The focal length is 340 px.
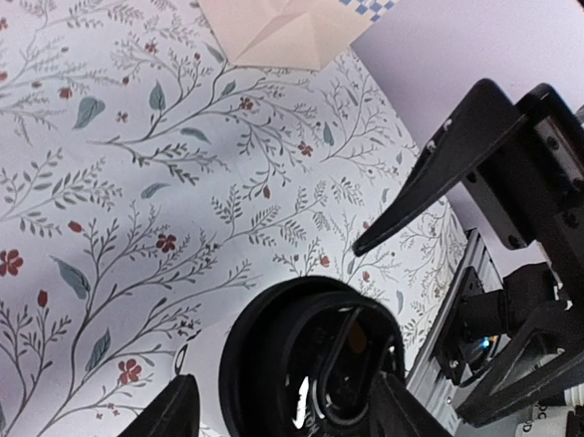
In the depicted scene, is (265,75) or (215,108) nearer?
(215,108)

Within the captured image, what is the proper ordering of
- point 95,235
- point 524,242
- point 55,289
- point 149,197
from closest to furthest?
point 524,242
point 55,289
point 95,235
point 149,197

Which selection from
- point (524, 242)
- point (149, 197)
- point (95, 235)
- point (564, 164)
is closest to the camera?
point (564, 164)

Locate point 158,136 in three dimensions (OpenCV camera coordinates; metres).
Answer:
(-0.101, -0.062, 0.241)

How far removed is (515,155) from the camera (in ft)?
0.400

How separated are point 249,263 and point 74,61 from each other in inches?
8.51

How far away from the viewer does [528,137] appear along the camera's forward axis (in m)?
0.111

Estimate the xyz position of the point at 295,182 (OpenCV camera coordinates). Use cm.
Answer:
(0.3, -3.3, 31.5)

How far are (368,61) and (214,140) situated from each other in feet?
1.361

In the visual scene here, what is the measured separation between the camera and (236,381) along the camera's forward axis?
0.337 ft

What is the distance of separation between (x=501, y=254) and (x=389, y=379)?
614mm

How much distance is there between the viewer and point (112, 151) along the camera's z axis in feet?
0.696

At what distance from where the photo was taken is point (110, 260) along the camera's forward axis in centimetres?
18.9

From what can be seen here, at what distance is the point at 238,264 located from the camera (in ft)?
0.811

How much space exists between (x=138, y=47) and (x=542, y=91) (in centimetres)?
29.7

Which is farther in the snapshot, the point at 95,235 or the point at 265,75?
the point at 265,75

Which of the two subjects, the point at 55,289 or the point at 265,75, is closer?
the point at 55,289

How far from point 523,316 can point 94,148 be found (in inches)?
17.88

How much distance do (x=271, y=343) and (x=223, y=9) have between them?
0.330 meters

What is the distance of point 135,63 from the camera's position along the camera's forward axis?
247 mm

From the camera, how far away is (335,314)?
0.123 metres

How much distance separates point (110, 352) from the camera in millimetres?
169

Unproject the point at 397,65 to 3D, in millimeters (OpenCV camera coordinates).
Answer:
(184, -267, 533)
